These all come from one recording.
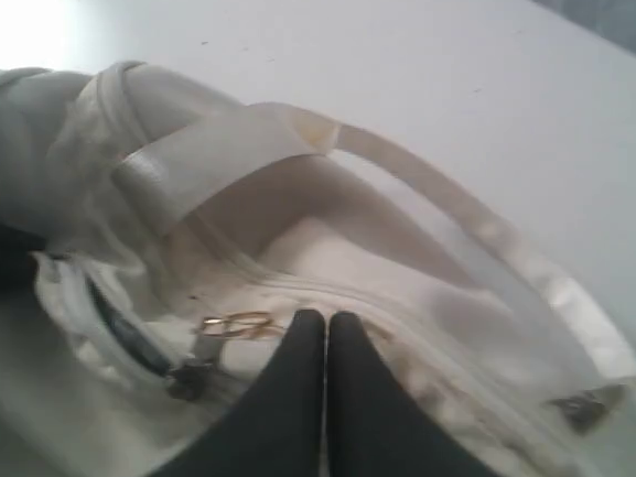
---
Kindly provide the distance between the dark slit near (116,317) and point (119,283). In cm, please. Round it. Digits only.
2
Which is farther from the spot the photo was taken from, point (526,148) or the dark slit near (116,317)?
point (526,148)
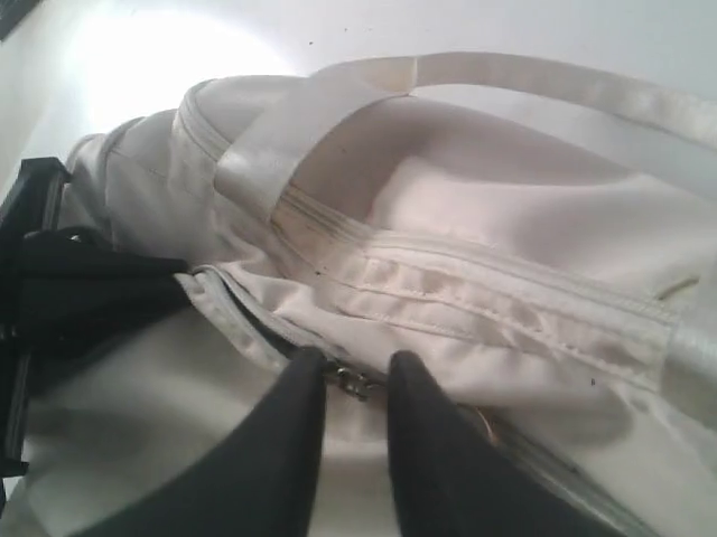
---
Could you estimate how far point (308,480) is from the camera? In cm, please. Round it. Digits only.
10
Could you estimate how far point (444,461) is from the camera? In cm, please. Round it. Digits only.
8
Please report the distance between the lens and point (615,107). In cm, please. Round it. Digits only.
27
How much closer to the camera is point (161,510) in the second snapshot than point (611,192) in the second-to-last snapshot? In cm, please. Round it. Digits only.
26
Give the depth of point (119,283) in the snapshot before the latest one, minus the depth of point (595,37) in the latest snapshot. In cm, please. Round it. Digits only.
-5
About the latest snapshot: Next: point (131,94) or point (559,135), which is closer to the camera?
point (559,135)
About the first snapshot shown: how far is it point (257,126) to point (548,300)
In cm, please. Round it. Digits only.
18
